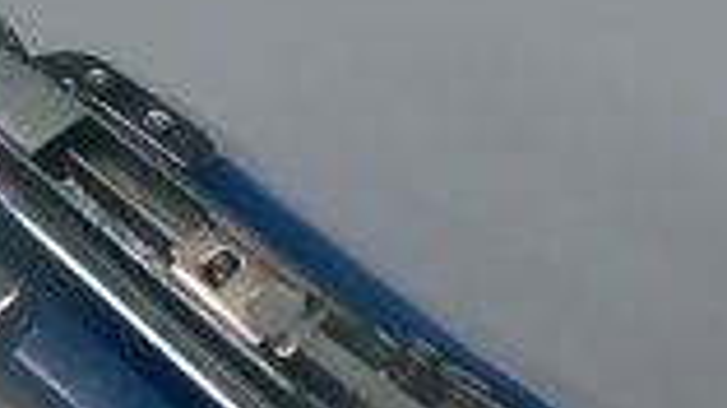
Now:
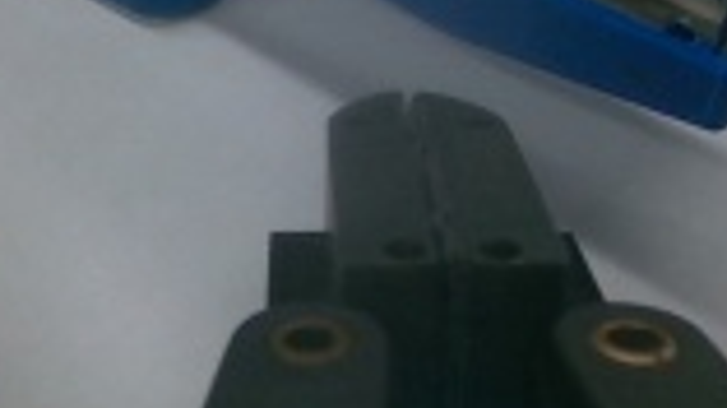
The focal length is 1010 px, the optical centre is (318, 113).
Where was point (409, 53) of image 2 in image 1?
out of view
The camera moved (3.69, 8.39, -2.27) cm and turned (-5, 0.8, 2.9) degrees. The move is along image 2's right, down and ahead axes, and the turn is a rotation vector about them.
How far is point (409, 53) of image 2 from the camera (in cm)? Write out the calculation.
Same point in image 1: out of view, so can't triangulate
Depth by eye ≈ 16.1 cm
